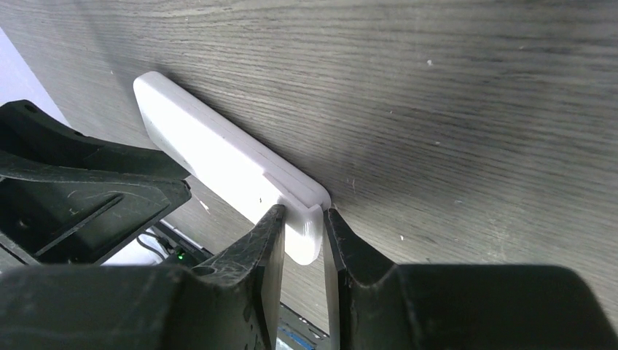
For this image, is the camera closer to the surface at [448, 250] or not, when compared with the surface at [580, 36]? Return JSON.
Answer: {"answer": false}
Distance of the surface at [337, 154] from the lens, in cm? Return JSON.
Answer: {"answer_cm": 13.3}
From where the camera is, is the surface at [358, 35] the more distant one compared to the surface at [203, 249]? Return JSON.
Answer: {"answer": false}
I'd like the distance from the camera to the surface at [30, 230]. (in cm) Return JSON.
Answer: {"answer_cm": 16.3}
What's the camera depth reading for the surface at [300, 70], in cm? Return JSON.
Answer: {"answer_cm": 11.8}
